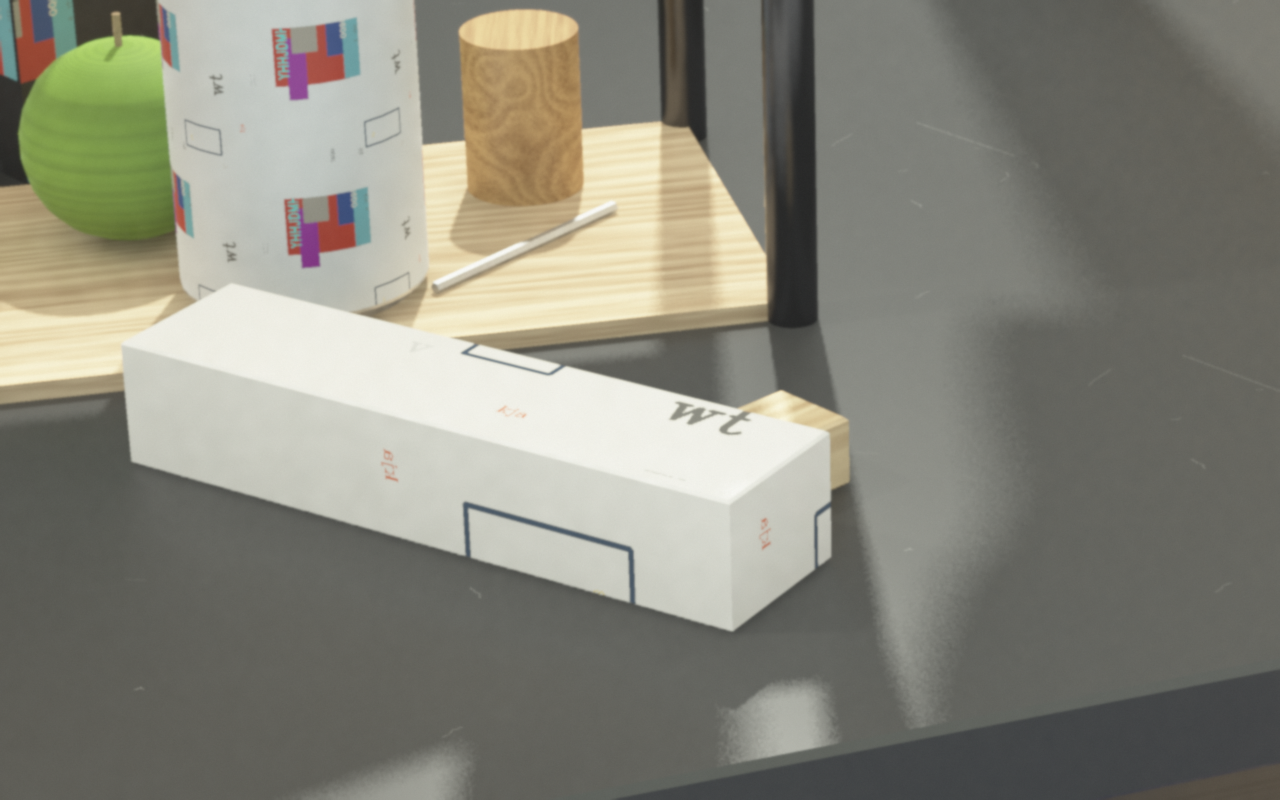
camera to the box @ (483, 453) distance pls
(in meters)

It's about 1.02 m away.

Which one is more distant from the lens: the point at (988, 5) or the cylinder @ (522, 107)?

That's the point at (988, 5).

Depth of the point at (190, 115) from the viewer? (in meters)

That's 1.15 m.

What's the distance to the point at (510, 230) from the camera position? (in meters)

That's 1.23 m.

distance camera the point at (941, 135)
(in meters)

About 1.31 m.

